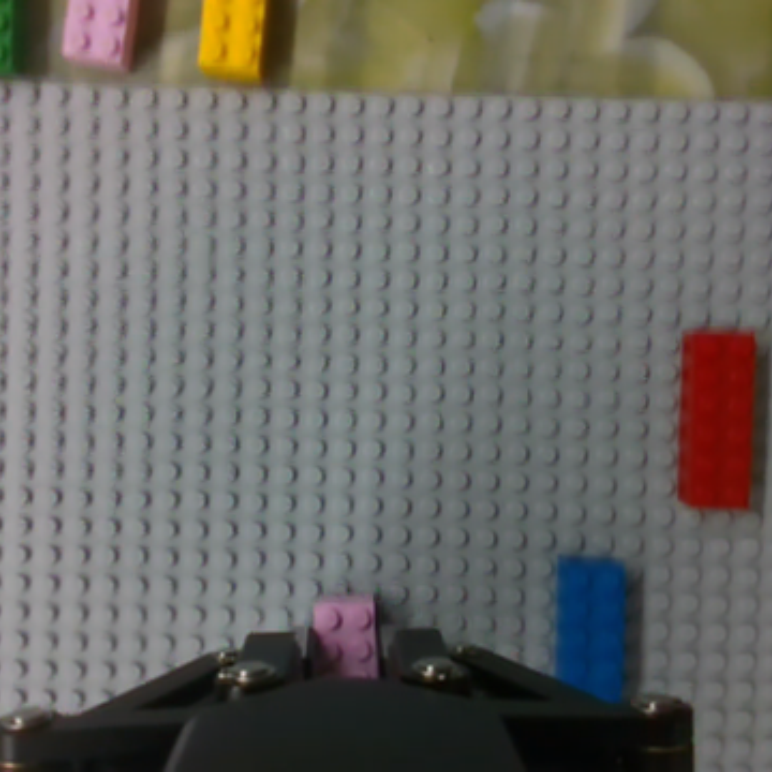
Depth to the small pink brick at (350, 625), please. (in cm)
=> That's 24.6 cm.
What's the span of the red brick at (717, 419) along its longest direction in cm?
=> Probably 4.5 cm.
depth from camera for the grey baseplate
(in cm)
=> Somewhere near 25.9 cm.
What's the grasp width for the red brick at (717, 419) in cm?
=> I'd estimate 1.8 cm.
What depth would a depth sensor at the camera report for the red brick at (717, 419) in cm?
=> 25.0 cm from the camera.
Please tell me the depth of the blue brick at (592, 627) as seen from the camera. (in cm)
=> Approximately 25.3 cm.
